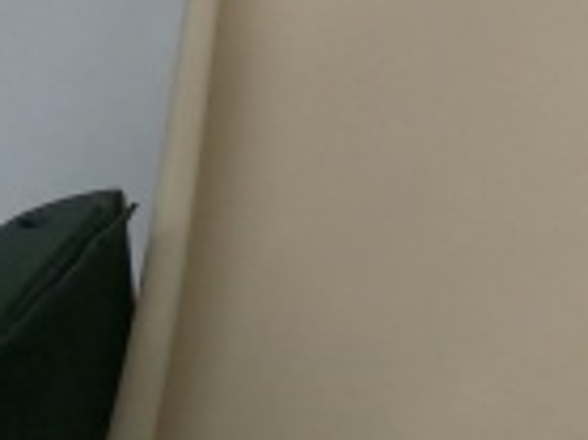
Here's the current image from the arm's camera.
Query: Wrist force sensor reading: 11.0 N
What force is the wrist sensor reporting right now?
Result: The wrist force sensor reads 11.0 N.
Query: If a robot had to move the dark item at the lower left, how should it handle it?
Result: Grip gently, away from its edge
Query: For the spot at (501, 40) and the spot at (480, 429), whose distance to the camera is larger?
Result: My answer is the spot at (501, 40).
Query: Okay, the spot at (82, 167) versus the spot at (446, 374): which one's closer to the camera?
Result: The spot at (446, 374) is in front.
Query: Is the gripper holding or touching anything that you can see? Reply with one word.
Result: No
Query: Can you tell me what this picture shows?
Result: A blurry close-up of a plain beige surface with a paler raised edge, next to a dark greenish object with a seam-like line and a pale bluish-grey background.
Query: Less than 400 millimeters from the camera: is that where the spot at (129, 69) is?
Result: yes
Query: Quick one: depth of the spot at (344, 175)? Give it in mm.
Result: The depth is 107 millimeters.
